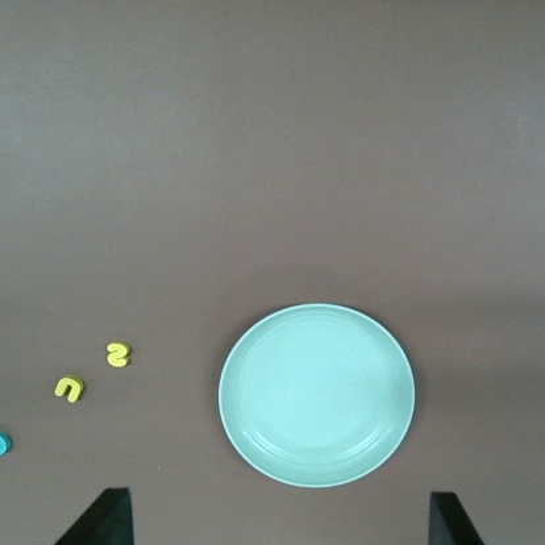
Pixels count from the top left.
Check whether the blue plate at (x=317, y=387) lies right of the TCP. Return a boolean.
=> True
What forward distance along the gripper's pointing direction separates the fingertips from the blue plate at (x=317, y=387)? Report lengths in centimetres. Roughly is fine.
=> 36 centimetres.
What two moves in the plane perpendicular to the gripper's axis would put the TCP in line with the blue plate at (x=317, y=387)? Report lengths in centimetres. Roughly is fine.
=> Right: 1 centimetre, then down: 6 centimetres.
